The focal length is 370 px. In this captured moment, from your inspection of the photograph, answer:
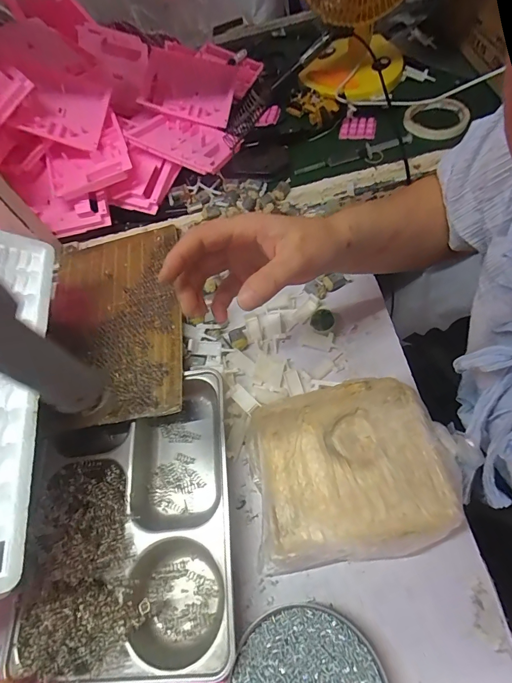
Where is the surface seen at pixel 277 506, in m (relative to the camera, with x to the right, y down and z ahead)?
(0.021, 0.166, 0.369)

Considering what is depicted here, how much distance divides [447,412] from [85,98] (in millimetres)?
720

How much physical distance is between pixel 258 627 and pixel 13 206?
1.901ft

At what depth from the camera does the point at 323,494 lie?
367 millimetres

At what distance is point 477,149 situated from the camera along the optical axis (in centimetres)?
32.5

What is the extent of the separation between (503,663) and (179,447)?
14.02 inches

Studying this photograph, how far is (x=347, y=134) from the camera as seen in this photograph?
24.94 inches

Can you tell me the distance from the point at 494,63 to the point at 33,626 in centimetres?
98.7

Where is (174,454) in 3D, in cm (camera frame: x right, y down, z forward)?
(-9.6, 13.3, 43.2)

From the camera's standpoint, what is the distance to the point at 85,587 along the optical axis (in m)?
0.345

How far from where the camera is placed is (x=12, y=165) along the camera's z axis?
568 millimetres

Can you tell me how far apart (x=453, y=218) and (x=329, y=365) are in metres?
0.205

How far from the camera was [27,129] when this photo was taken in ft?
1.842

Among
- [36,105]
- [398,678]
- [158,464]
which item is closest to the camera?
[398,678]

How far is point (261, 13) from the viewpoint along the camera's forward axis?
5.642 ft

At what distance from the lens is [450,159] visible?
1.205 ft

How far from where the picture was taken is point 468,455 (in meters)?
0.361

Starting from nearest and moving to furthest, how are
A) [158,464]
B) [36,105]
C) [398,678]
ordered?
[398,678], [158,464], [36,105]

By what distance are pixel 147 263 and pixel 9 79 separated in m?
0.319

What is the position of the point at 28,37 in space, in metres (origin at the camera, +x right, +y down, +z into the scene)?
(-0.376, -0.503, 0.611)

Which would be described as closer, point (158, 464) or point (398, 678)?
point (398, 678)

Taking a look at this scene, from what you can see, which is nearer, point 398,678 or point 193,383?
point 398,678
